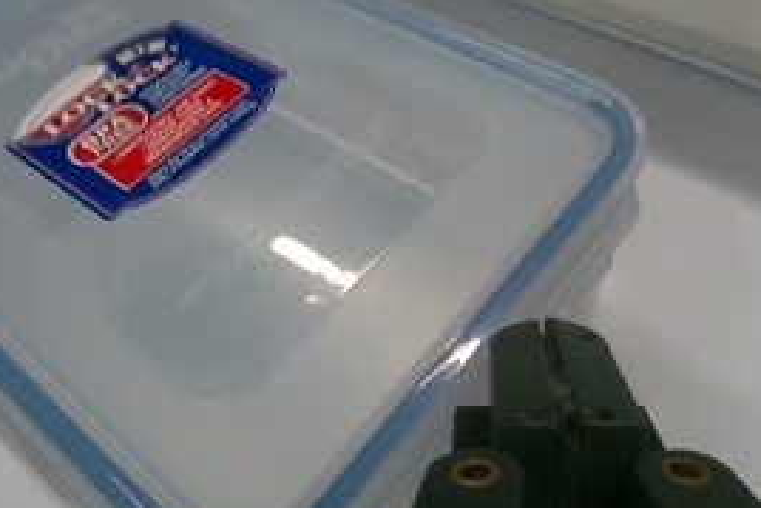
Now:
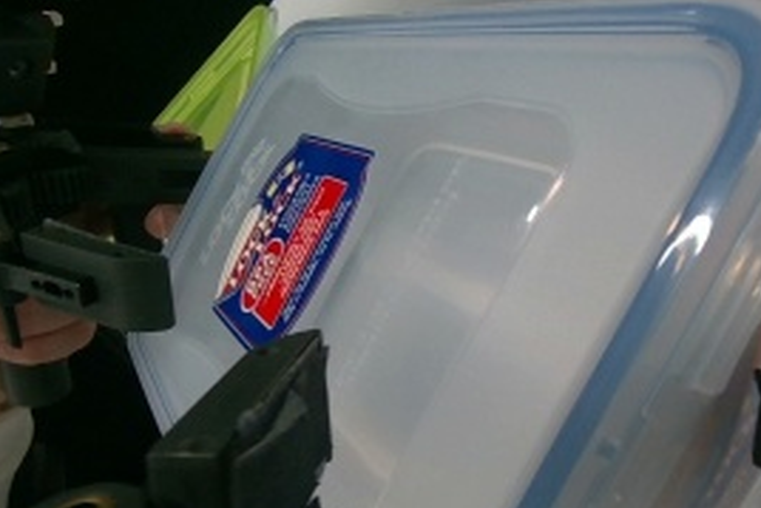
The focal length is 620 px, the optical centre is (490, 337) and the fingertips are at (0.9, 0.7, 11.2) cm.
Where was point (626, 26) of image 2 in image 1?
[536, 77]
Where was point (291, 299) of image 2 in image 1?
[162, 168]
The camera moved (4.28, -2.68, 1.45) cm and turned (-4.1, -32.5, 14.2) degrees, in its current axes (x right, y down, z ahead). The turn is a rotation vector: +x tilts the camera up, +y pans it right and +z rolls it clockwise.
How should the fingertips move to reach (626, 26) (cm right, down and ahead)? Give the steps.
Same point in image 1: (536, 77)
Lens distortion: small
With the camera's turn undone = (536, 77) rotated by (4.1, 32.5, -14.2) degrees = (859, -93)
Parallax in x = 859 - 626 = 233 px
Pixels from centre = 859 - 490 = 369 px
Depth = (focal length × move right - pixels from centre × move ahead) / parallax = (620 × 4.28 - 369 × 1.45) / 233 = (2653.6 - 535.05) / 233 = 2118.55 / 233 = 9.1 cm
Right of the camera = (x - centre x) × depth / focal length = (626 - 490) × 9.1 / 620 = 2.0 cm
Down from the camera = (y - centre y) × depth / focal length = (26 - 337) × 9.1 / 620 = -4.6 cm
From the fingertips = (right, down, depth) - fingertips = (2.0, -4.6, 9.1) - (0.9, 0.7, 11.2) = (1.1, -5.3, -2.1) cm
Would the fingertips close on that exact spot? no
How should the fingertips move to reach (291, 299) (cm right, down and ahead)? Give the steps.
Same point in image 1: (162, 168)
Lens distortion: small
With the camera's turn undone = (162, 168) rotated by (4.1, 32.5, -14.2) degrees = (503, 179)
Parallax in x = 503 - 291 = 212 px
Pixels from centre = 503 - 490 = 13 px
Depth = (focal length × move right - pixels from centre × move ahead) / parallax = (620 × 4.28 - 13 × 1.45) / 212 = (2653.6 - 18.85) / 212 = 2634.75 / 212 = 12.4 cm
Right of the camera = (x - centre x) × depth / focal length = (291 - 490) × 12.4 / 620 = -4.0 cm
Down from the camera = (y - centre y) × depth / focal length = (299 - 337) × 12.4 / 620 = -0.8 cm
From the fingertips = (right, down, depth) - fingertips = (-4.0, -0.8, 12.4) - (0.9, 0.7, 11.2) = (-4.9, -1.5, 1.2) cm
Would the fingertips close on that exact spot? no
